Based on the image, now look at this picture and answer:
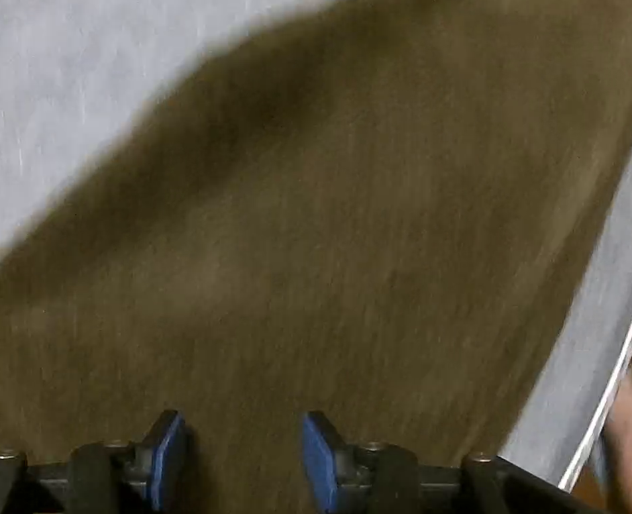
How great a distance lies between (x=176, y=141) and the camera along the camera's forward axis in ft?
0.795

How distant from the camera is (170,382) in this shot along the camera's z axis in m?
0.178

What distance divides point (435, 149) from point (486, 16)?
0.184 meters

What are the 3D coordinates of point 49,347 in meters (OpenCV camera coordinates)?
(-0.105, 0.035, 0.175)

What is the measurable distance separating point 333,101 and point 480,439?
19.3 centimetres

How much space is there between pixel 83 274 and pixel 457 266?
0.567 ft

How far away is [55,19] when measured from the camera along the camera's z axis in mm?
353

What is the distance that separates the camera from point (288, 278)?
0.218 metres

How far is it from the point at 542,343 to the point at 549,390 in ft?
0.076

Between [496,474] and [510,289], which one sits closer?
[496,474]

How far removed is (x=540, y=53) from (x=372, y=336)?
0.286m

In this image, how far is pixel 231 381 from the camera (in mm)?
184

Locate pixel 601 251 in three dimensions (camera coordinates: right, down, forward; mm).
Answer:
(163, -7, 251)

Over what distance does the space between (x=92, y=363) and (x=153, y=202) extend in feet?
0.283

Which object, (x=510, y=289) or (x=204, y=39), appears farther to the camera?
(x=204, y=39)

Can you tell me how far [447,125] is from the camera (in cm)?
28.2

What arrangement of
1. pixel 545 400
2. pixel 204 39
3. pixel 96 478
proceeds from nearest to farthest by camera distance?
1. pixel 96 478
2. pixel 545 400
3. pixel 204 39

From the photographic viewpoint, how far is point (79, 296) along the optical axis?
195mm

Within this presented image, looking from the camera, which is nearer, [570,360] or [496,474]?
[496,474]

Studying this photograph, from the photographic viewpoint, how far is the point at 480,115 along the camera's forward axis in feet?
0.956

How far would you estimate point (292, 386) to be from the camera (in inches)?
7.32

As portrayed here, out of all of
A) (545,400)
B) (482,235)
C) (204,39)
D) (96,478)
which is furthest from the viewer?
(204,39)

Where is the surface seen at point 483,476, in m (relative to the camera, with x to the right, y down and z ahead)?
(0.034, 0.041, 0.087)
